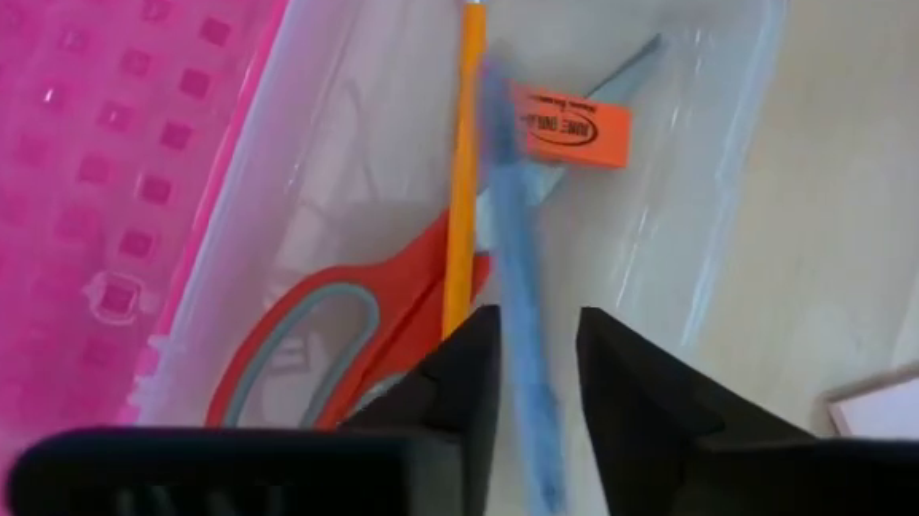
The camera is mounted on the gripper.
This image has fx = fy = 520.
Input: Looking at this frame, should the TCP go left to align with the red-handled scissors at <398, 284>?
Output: Yes.
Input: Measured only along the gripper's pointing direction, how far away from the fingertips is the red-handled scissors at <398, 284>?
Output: It's 5.5 cm.
